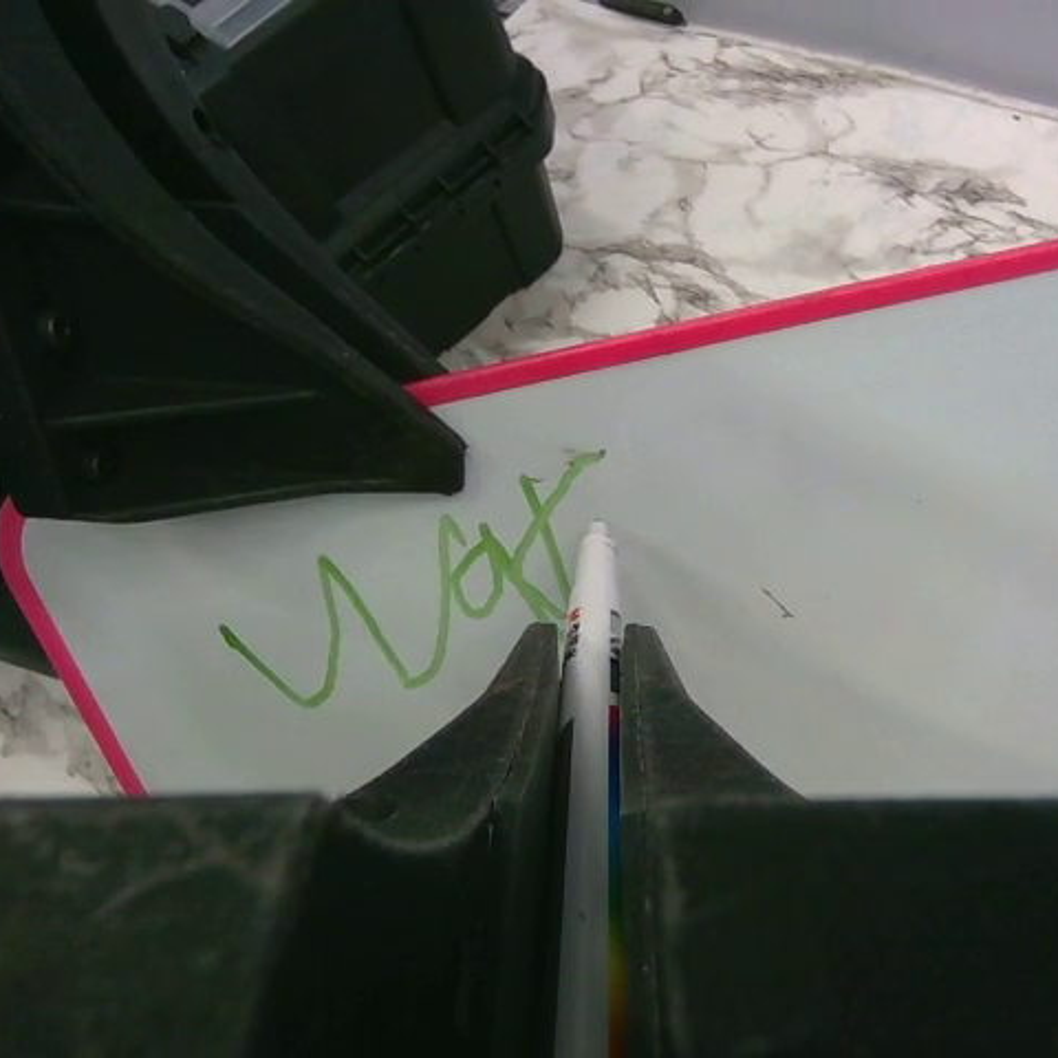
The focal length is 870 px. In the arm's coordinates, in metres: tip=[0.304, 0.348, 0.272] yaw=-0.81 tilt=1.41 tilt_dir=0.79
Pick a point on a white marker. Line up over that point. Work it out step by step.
White marker: pixel (580, 1015)
Spot straight below the gripper: (598, 648)
Offset right in the picture ~ 0.007 m, after correcting for the viewing angle (in raw pixels, the point is left of the landing spot)
Offset up in the picture ~ -0.056 m
Picture right, in the arm's axes = (cos(yaw), sin(yaw)) = (cos(-0.81), sin(-0.81)) = (0.689, -0.724)
Picture up, in the arm's axes = (-sin(yaw), cos(yaw)) = (0.724, 0.689)
Move = offset right * picture right + offset up * picture up = 0.007 * (0.689, -0.724) + (-0.056) * (0.724, 0.689) = (-0.036, -0.044) m
Target = tip + move = (0.304, 0.348) + (-0.036, -0.044) = (0.268, 0.304) m
Length of the move = sqrt((-0.036)**2 + (-0.044)**2) = 0.057 m
Lined up to begin with (within 0.02 m)? 0.057 >= 0.02, so no
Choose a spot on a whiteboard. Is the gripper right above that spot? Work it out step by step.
Whiteboard: pixel (992, 538)
Spot straight below the gripper: (598, 648)
Offset right in the picture ~ 0.082 m
Offset up in the picture ~ 0.041 m
Picture right, in the arm's axes = (cos(yaw), sin(yaw)) = (cos(-0.81), sin(-0.81)) = (0.689, -0.724)
Picture up, in the arm's axes = (-sin(yaw), cos(yaw)) = (0.724, 0.689)
Move = offset right * picture right + offset up * picture up = 0.082 * (0.689, -0.724) + 0.041 * (0.724, 0.689) = (0.086, -0.031) m
Target = tip + move = (0.304, 0.348) + (0.086, -0.031) = (0.390, 0.317) m
Length of the move = sqrt(0.086**2 + (-0.031)**2) = 0.091 m
Lined up (within 0.02 m)? 0.091 >= 0.02, so no
